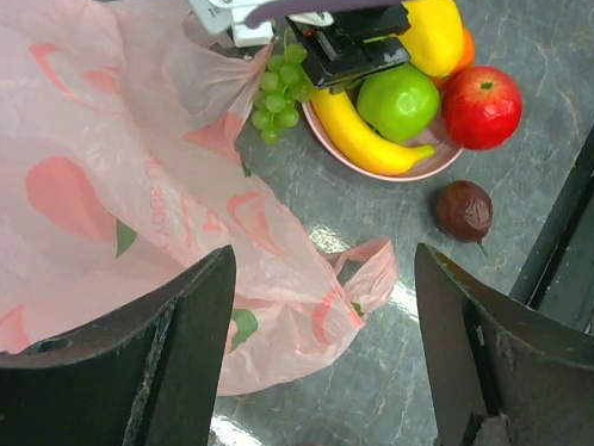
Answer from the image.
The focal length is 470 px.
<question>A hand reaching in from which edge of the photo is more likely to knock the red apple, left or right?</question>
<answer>right</answer>
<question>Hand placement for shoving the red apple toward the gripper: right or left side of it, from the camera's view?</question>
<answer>right</answer>
